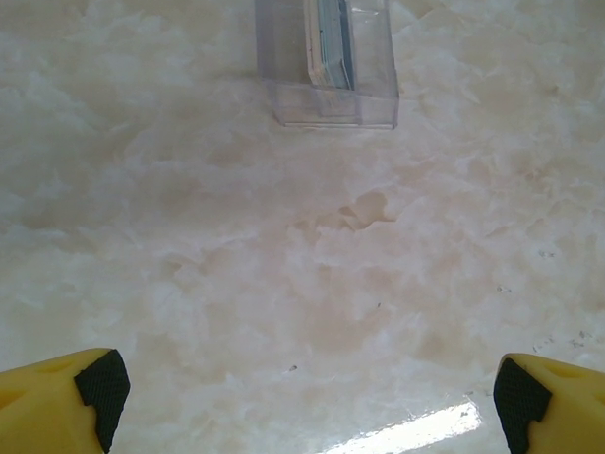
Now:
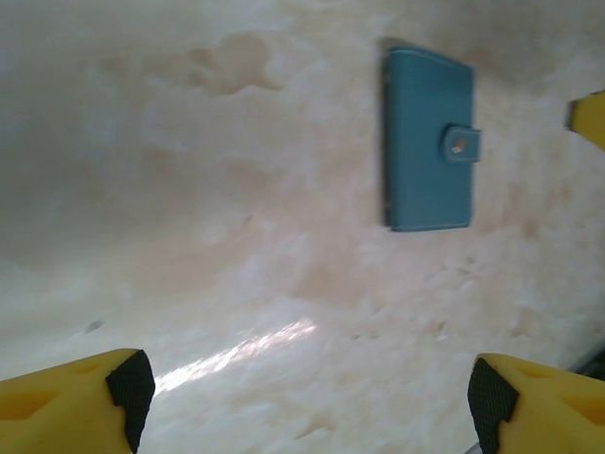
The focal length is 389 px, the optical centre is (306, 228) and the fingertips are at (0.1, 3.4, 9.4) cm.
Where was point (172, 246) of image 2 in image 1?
[334, 322]
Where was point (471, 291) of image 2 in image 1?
[591, 362]
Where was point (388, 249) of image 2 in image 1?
[491, 323]
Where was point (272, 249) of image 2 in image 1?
[397, 324]
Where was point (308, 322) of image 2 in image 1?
[427, 378]
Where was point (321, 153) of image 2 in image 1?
[427, 257]
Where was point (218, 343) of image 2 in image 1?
[365, 386]
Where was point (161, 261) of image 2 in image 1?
[328, 331]
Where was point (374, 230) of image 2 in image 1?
[477, 309]
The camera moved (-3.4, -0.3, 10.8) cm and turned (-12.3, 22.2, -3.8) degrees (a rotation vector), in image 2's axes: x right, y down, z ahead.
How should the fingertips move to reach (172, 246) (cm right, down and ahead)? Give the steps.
Same point in image 1: (334, 322)
Lens distortion: small
Without the rotation = (334, 322) rotated by (12.3, -22.2, 3.8) degrees = (176, 235)
Disparity in y = 235 − 246 = -11 px
Pixels from centre = 235 − 228 = 7 px
Depth = (focal length × move down − pixels from centre × move ahead) ÷ disparity = (389 × (-0.3) − 7 × 10.8) ÷ (-11) = (-116.7 − 75.6) ÷ (-11) = -192.3 ÷ (-11) = 17.5 cm
Right of the camera = (x − centre x) × depth ÷ focal length = (172 − 306) × 17.5 ÷ 389 = -6.0 cm
Down from the camera = (y − centre y) × depth ÷ focal length = (246 − 228) × 17.5 ÷ 389 = 0.8 cm
Offset = (right, down, depth) − fingertips = (-6.0, 0.8, 17.5) − (0.1, 3.4, 9.4) = (-6.1, -2.6, 8.1) cm
Between the fingers? no
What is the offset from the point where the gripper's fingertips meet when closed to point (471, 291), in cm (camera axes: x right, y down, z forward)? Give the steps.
Same point in image 1: (591, 362)
Lens distortion: small
Without the rotation = (591, 362) rotated by (12.3, -22.2, 3.8) degrees = (391, 269)
Disparity in x = 391 − 471 = -80 px
Pixels from centre = 391 − 306 = 85 px
Depth = (focal length × move right − pixels from centre × move ahead) ÷ disparity = (389 × (-3.4) − 85 × 10.8) ÷ (-80) = (-1322.6 − 918) ÷ (-80) = -2240.6 ÷ (-80) = 28.0 cm
Right of the camera = (x − centre x) × depth ÷ focal length = (471 − 306) × 28.0 ÷ 389 = 11.9 cm
Down from the camera = (y − centre y) × depth ÷ focal length = (291 − 228) × 28.0 ÷ 389 = 4.5 cm
Offset = (right, down, depth) − fingertips = (11.9, 4.5, 28.0) − (0.1, 3.4, 9.4) = (11.8, 1.1, 18.6) cm
Between the fingers? no
